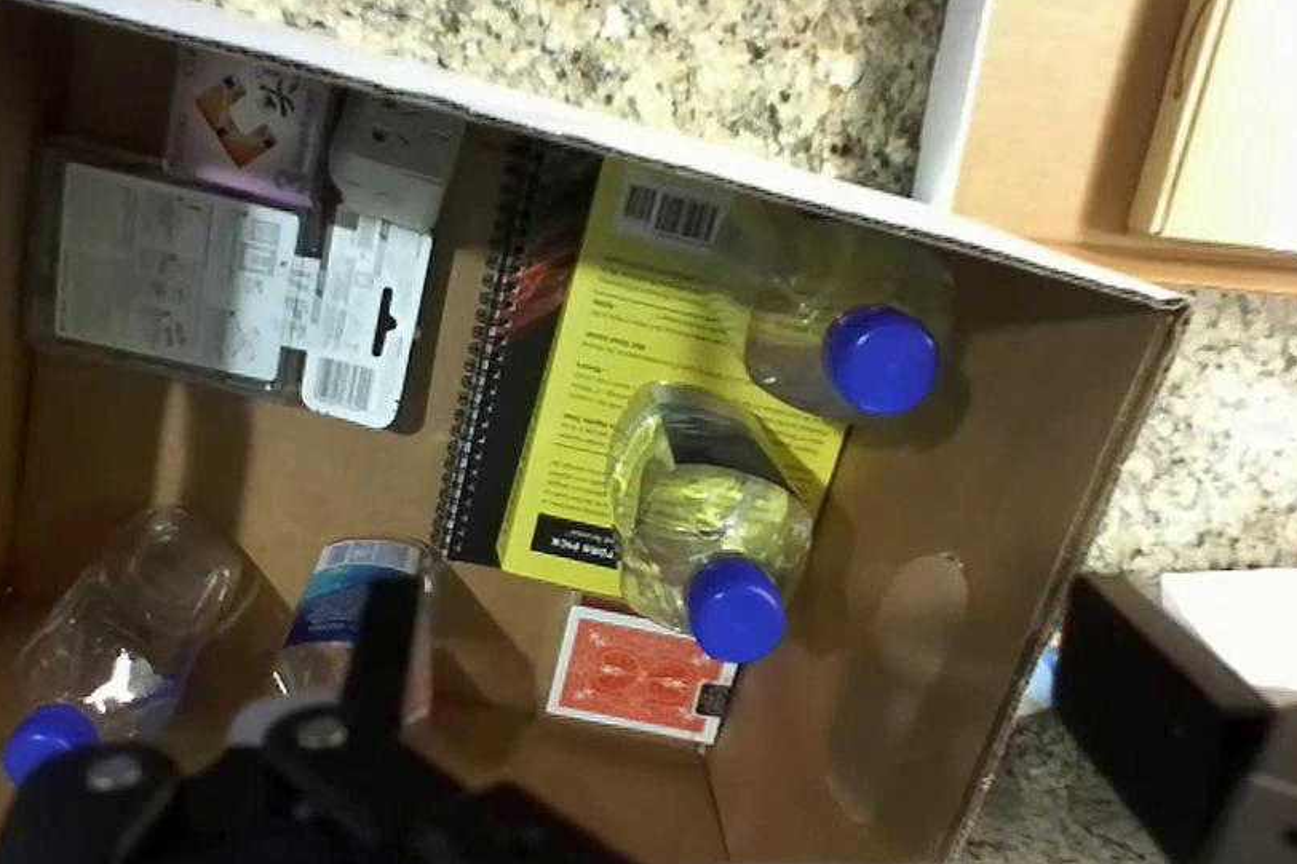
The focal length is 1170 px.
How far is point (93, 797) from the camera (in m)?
0.103
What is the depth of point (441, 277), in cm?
53.8
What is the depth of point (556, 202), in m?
0.522
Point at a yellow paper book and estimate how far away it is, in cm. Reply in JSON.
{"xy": [649, 329], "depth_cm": 51.3}
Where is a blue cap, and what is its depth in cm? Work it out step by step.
Location: (877, 342)
Edge pixels: (823, 360), (938, 360)
Size in the image = 938 - 823 = 115 px
Physical size ≈ 3.2 cm
Depth = focal length × physical size / size in the image = 1170 × 3.2 / 115 = 32.6 cm
